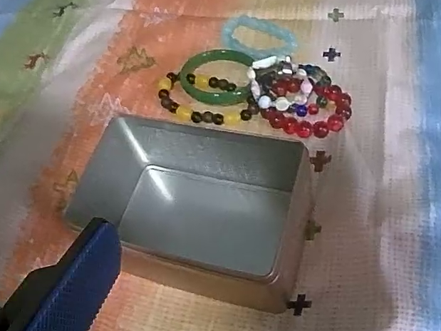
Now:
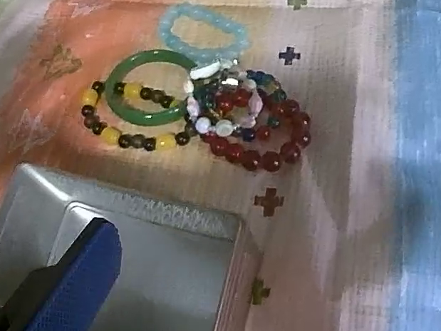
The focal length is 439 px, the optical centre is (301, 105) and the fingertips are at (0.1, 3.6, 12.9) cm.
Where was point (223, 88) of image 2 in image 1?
[279, 77]
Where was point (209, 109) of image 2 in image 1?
[269, 90]
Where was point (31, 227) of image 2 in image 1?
[116, 176]
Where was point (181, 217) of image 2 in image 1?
[245, 173]
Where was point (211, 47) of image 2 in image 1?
[266, 48]
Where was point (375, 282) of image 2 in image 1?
[408, 217]
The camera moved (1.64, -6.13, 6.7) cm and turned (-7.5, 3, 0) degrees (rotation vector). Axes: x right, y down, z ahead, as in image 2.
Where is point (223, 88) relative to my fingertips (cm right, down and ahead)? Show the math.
Match in image 1: (279, 77)
Lens distortion: small
Without the rotation = (279, 77) rotated by (7.5, -3, 0) degrees = (255, 18)
Shift in y = 18 − 88 = -70 px
Pixels from centre = 18 − 105 = -87 px
Depth = (focal length × move down − pixels from centre × move ahead) ÷ shift = (439 × (-6.13) − (-87) × 6.7) ÷ (-70) = (-2691.07 − (-582.9)) ÷ (-70) = -2108.17 ÷ (-70) = 30.1 cm
Right of the camera = (x − centre x) × depth ÷ focal length = (223 − 301) × 30.1 ÷ 439 = -5.3 cm
Down from the camera = (y − centre y) × depth ÷ focal length = (88 − 105) × 30.1 ÷ 439 = -1.2 cm
From the fingertips = (right, down, depth) − fingertips = (-5.3, -1.2, 30.1) − (0.1, 3.6, 12.9) = (-5.4, -4.8, 17.2) cm
Would the fingertips close on that exact spot? no
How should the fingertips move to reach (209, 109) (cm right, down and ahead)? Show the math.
Match in image 1: (269, 90)
Lens distortion: small
Without the rotation = (269, 90) rotated by (7.5, -3, 0) degrees = (245, 32)
Shift in y = 32 − 109 = -77 px
Pixels from centre = 32 − 105 = -73 px
Depth = (focal length × move down − pixels from centre × move ahead) ÷ shift = (439 × (-6.13) − (-73) × 6.7) ÷ (-77) = (-2691.07 − (-489.1)) ÷ (-77) = -2201.97 ÷ (-77) = 28.6 cm
Right of the camera = (x − centre x) × depth ÷ focal length = (209 − 301) × 28.6 ÷ 439 = -6.0 cm
Down from the camera = (y − centre y) × depth ÷ focal length = (109 − 105) × 28.6 ÷ 439 = 0.3 cm
From the fingertips = (right, down, depth) − fingertips = (-6.0, 0.3, 28.6) − (0.1, 3.6, 12.9) = (-6.1, -3.3, 15.7) cm
Would the fingertips close on that exact spot? no
